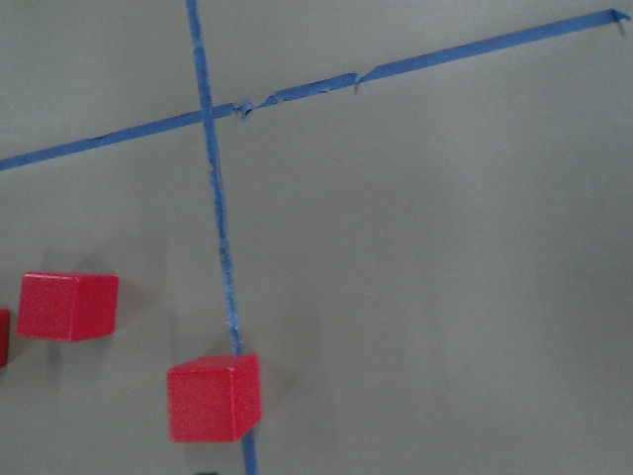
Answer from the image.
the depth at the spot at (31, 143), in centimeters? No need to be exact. ~41cm.
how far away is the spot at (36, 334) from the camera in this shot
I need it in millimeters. ~338mm.
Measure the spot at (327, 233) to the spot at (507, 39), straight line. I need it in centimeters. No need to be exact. ~19cm.
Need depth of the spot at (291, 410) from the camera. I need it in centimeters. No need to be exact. ~35cm.
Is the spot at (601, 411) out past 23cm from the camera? Yes.
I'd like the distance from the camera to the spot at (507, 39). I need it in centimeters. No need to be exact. ~33cm.
